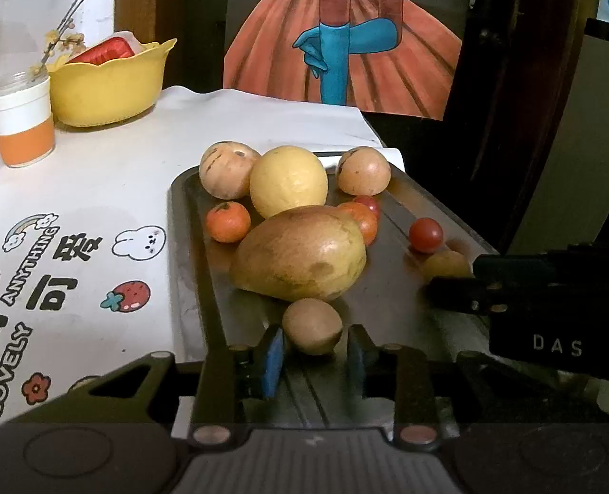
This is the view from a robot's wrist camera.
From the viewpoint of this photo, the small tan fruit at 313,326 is 151 mm away.
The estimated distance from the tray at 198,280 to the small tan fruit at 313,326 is 86 mm.
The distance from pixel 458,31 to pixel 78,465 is 1015 mm.
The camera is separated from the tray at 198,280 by 203 mm.
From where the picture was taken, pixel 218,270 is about 214 mm away.
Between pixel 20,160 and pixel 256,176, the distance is 313 mm.
